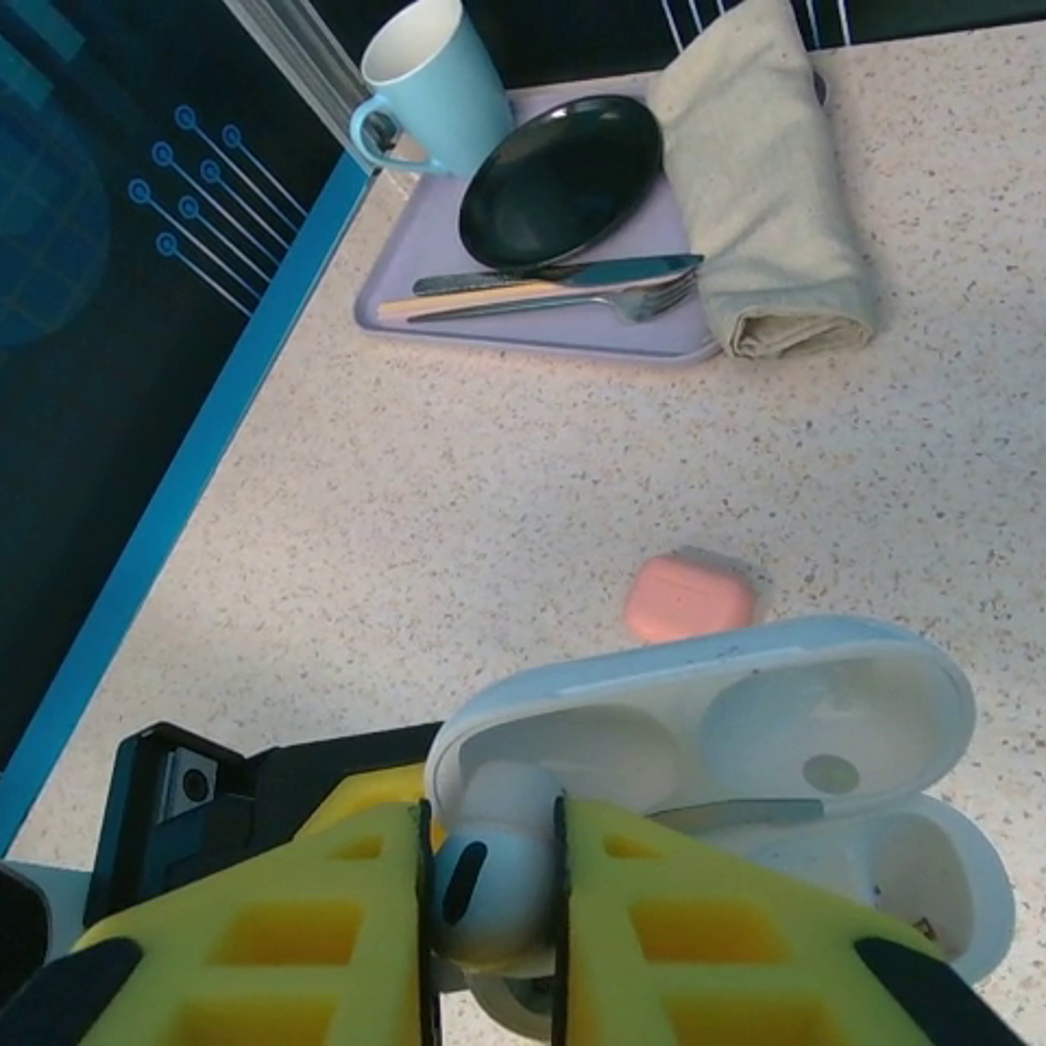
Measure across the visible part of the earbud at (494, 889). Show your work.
Physical span ≈ 2.1 cm
Edge pixels: (488, 969), (504, 763)
Span in the image = √((504 − 488)² + (969 − 763)²) = 207 px
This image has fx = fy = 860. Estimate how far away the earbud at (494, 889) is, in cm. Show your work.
Depth = focal length × physical span ÷ span in the image = 860 × 2.1 ÷ 207 = 8.7 cm
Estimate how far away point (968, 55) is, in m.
0.482
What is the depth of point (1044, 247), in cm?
41.1
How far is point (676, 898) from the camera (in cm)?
6.9
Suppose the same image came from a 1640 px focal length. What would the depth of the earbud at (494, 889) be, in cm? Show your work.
Depth = focal length × physical span ÷ span in the image = 1640 × 2.1 ÷ 207 = 16.6 cm
